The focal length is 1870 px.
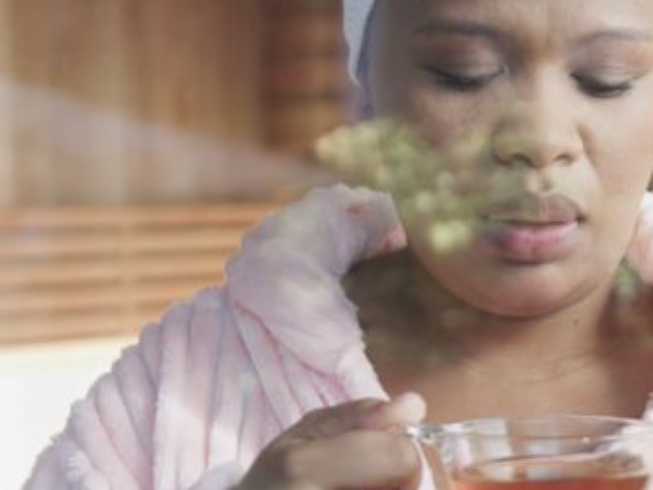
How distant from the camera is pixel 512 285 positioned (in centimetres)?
73

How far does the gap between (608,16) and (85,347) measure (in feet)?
1.42

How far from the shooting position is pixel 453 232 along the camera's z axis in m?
0.73

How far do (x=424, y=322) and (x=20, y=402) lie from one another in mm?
379

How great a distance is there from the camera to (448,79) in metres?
0.69

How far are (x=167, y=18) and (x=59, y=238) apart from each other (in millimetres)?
179

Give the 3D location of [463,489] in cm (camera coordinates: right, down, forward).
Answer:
(5, 8, 62)

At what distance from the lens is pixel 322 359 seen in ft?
2.53

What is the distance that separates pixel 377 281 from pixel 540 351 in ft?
0.28

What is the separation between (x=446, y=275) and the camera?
753 millimetres

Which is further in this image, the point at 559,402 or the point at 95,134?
the point at 95,134

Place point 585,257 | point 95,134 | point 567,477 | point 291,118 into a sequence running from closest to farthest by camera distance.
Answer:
1. point 567,477
2. point 585,257
3. point 291,118
4. point 95,134

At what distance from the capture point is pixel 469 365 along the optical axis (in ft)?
2.47

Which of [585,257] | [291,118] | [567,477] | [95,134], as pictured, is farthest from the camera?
[95,134]

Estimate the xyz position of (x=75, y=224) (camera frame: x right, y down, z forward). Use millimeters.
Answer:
(-142, -11, 1113)

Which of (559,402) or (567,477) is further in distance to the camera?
(559,402)

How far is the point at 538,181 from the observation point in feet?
2.27

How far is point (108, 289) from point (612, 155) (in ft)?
1.27

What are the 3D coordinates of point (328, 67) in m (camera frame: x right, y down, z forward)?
(0.00, -0.08, 0.87)

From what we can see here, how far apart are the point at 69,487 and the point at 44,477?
0.10ft

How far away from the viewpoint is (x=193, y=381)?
794 millimetres

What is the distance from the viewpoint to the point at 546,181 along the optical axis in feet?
2.27
